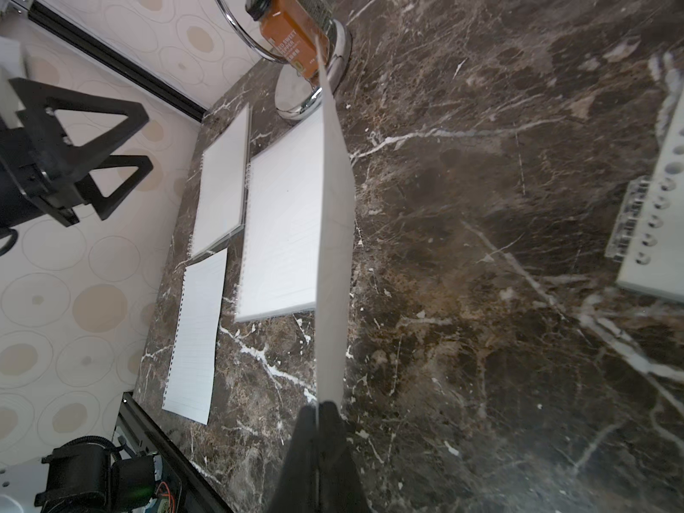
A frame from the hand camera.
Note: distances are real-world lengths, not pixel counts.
**Question:** What is the direct line distance between the spot at pixel column 146, row 48 and the spot at pixel column 367, row 441? Use a full sentence.
**Answer:** The distance from the spot at pixel column 146, row 48 to the spot at pixel column 367, row 441 is 87.6 centimeters.

**Question:** The spot at pixel column 522, row 107 is how far from the camera? Use a full sentence.
**Answer:** The camera sees the spot at pixel column 522, row 107 at a depth of 22.8 centimeters.

**Question:** Next: the spot at pixel column 146, row 48 or the spot at pixel column 354, row 417, which is closer to the camera? Use a full sentence.
**Answer:** In the depth comparison of the spot at pixel column 146, row 48 and the spot at pixel column 354, row 417, the closer one is the spot at pixel column 354, row 417.

**Question:** Give me the depth of the spot at pixel column 2, row 264. Use a full sentence.
**Answer:** The estimated depth of the spot at pixel column 2, row 264 from the camera is 50.9 centimeters.

**Question:** Which sits further from the lens, the spot at pixel column 367, row 441 or the spot at pixel column 516, row 496? Use a full sentence.
**Answer:** Of the spot at pixel column 516, row 496 and the spot at pixel column 367, row 441, the one with the larger depth is the spot at pixel column 367, row 441.

**Question:** Tell me the distance between the camera and the spot at pixel column 440, row 73. Use a full sentence.
**Answer:** The distance from the camera to the spot at pixel column 440, row 73 is 28.5 centimeters.

**Question:** Distance between the spot at pixel column 440, row 73 and the spot at pixel column 2, row 264 please
Use a full sentence.
**Answer:** From the spot at pixel column 440, row 73 to the spot at pixel column 2, row 264 it is 81.9 centimeters.

